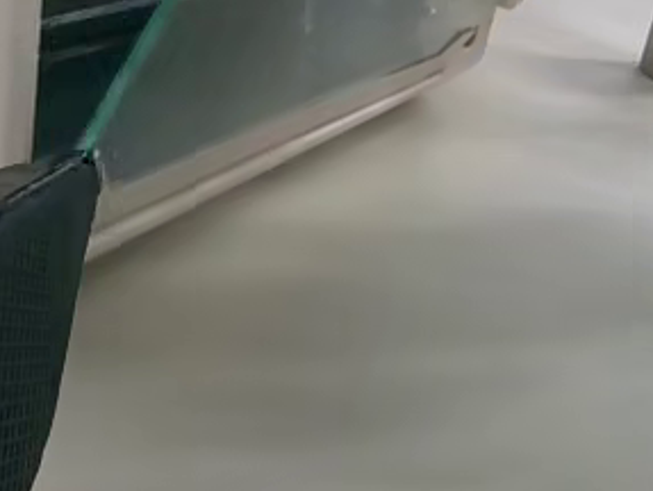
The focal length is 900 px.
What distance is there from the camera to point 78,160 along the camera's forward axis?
97 mm

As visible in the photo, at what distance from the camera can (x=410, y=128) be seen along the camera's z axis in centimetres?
44.4

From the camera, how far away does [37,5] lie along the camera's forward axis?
0.662ft

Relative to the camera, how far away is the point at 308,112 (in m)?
0.339

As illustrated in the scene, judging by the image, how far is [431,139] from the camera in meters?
0.439

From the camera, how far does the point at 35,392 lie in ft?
0.272

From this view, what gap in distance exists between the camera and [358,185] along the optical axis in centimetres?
39.2

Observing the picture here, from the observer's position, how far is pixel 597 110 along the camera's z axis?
1.680 feet
